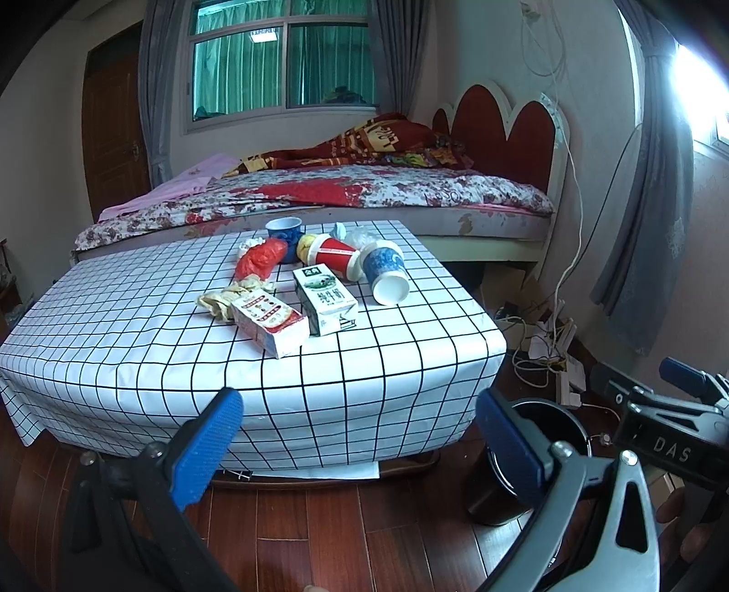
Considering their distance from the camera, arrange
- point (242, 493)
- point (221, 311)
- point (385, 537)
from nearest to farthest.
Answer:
point (221, 311) → point (385, 537) → point (242, 493)

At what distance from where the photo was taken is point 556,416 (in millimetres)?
445

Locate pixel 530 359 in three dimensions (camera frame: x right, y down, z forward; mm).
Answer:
(640, 183, 868)

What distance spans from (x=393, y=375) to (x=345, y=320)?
92 millimetres

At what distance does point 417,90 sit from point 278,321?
2.31m

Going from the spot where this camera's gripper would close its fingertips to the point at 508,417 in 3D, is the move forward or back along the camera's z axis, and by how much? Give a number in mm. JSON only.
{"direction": "back", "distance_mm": 45}

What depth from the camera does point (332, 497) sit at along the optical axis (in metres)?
0.53

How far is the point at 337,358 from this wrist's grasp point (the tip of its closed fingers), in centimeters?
18.5

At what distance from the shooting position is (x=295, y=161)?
1393 millimetres

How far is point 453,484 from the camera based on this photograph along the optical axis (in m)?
0.55

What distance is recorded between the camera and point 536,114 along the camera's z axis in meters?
0.79

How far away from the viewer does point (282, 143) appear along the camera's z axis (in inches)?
72.33

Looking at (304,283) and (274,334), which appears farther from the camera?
(304,283)

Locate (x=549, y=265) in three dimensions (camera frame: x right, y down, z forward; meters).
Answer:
(0.843, -0.193, 0.988)

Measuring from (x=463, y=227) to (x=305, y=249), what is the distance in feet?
2.00

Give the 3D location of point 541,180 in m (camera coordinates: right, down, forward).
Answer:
(0.784, -0.548, 0.893)

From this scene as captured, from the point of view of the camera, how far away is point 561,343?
839 mm

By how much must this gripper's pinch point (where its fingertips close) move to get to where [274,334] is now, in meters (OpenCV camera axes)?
(-0.089, -0.008, 0.166)

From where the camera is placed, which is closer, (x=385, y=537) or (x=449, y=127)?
(x=385, y=537)

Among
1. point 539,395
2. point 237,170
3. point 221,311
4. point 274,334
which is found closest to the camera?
point 274,334

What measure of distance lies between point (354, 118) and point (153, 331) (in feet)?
7.08

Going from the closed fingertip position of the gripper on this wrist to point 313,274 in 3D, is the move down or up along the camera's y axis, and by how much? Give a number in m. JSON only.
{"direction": "up", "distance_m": 0.087}

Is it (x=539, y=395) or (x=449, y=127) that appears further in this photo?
(x=449, y=127)

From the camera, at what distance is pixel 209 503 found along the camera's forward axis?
0.47 m

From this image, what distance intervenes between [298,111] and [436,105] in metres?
1.10

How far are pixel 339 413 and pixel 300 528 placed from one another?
1.280ft

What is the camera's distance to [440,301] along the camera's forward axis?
1.325 feet
